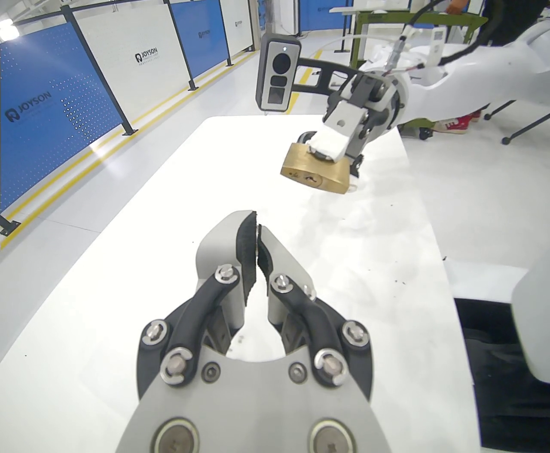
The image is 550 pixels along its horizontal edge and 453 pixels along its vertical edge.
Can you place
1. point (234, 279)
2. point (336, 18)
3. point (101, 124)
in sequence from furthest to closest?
1. point (336, 18)
2. point (101, 124)
3. point (234, 279)

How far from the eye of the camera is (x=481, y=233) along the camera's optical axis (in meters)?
1.00

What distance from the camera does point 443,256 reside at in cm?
93.8

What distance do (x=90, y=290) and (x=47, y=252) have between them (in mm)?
1458

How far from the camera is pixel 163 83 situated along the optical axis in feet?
8.51

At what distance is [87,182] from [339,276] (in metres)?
2.21

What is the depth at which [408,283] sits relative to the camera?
269 mm

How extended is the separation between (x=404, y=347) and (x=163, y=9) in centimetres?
381.4

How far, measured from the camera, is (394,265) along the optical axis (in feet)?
0.95

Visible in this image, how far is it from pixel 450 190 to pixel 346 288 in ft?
4.70

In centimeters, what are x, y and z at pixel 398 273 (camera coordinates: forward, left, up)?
(28.0, -19.3, -6.2)

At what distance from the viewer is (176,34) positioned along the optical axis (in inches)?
101.77

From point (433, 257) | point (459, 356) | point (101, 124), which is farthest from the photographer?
point (101, 124)

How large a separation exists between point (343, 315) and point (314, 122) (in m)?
0.55

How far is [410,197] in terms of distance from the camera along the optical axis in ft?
1.21

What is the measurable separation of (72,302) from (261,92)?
407 mm

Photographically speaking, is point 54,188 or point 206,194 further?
point 54,188

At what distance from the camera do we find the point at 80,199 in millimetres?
1573

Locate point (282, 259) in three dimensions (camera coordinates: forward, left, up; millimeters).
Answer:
(102, -11, -15)

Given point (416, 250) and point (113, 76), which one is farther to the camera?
point (113, 76)

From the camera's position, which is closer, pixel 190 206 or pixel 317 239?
pixel 317 239

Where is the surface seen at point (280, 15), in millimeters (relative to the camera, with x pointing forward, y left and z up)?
(4255, -455, 4736)

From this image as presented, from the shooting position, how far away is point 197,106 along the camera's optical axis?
8.619ft
